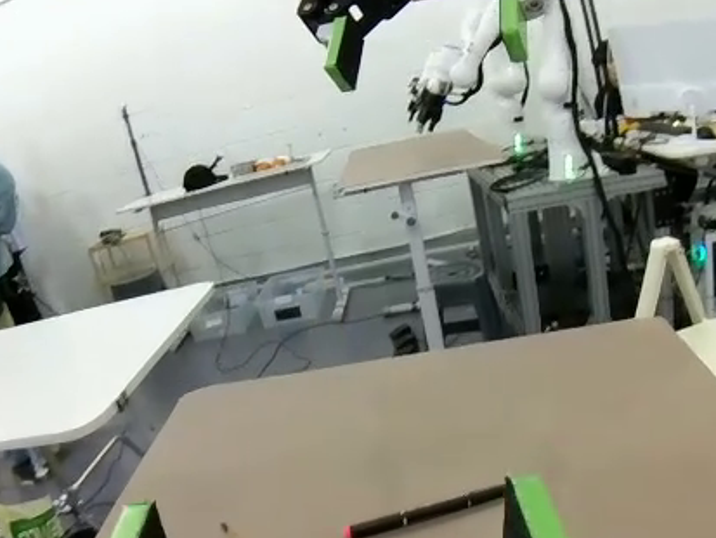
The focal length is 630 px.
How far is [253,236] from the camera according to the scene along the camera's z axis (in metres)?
4.267

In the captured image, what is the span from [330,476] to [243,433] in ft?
0.474

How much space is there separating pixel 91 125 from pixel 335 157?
5.613 feet

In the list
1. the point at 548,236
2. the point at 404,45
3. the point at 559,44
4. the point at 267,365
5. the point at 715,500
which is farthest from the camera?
the point at 404,45

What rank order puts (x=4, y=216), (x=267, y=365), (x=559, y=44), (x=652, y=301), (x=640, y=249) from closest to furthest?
(x=652, y=301) → (x=559, y=44) → (x=4, y=216) → (x=640, y=249) → (x=267, y=365)

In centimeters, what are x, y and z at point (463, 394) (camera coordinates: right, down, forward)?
(10.9, 12.7, 63.1)

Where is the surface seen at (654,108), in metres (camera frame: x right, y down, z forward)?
(1.202, -0.671, 2.321)

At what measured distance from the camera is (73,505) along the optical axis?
71.44 inches

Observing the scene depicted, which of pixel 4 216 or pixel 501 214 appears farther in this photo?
pixel 501 214

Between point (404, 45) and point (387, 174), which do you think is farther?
point (404, 45)

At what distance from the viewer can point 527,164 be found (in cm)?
267.5

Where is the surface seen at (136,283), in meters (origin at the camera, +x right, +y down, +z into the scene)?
(-1.491, 0.082, 4.066)

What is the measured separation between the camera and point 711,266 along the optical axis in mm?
2283

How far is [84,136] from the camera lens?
405.6 centimetres

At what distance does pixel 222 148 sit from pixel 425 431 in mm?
3769

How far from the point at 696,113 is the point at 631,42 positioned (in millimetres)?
375

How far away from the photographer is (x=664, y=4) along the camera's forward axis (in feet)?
11.455

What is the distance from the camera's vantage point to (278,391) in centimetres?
72.7

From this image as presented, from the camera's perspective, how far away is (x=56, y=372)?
95.5 centimetres

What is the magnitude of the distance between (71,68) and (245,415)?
403.5cm

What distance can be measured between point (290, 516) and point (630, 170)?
205.3 centimetres

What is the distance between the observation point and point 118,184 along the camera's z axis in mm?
4162
